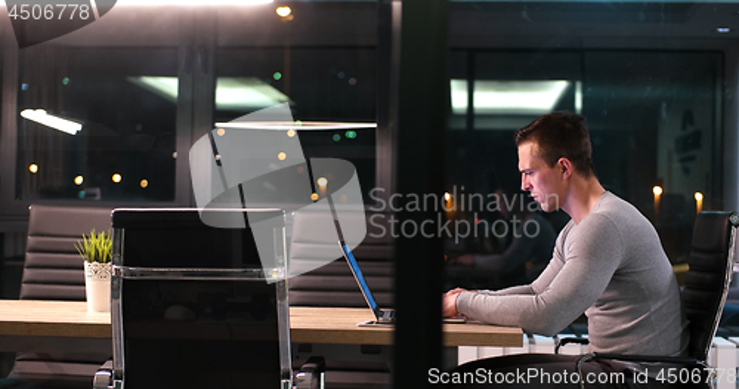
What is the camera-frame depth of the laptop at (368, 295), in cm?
193.4
